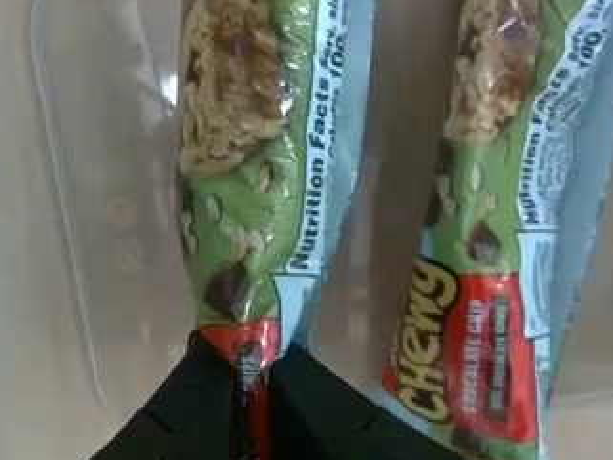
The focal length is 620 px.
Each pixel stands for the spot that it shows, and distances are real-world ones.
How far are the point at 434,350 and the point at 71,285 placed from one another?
0.080 m

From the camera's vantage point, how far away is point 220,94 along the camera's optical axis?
0.094 metres

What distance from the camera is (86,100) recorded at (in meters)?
0.133

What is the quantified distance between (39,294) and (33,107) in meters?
0.043

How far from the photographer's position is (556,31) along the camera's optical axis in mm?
112

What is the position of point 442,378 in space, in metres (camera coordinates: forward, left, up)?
(0.118, -0.024, -0.027)

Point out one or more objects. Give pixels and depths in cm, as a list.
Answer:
- green-wrapped granola bar (256, 128): 9.3 cm

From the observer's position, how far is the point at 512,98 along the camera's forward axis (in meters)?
0.112

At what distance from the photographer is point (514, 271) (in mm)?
114

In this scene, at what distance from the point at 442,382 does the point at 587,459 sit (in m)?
0.059

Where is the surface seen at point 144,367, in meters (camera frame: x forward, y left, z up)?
(0.141, 0.038, -0.032)

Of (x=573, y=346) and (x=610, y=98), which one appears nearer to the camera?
(x=610, y=98)

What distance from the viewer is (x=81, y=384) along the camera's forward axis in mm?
140

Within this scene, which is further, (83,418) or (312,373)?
(83,418)

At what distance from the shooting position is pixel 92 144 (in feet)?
0.440

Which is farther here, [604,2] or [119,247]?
[119,247]

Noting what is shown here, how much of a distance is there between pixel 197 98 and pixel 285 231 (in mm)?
24

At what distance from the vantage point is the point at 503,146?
112mm
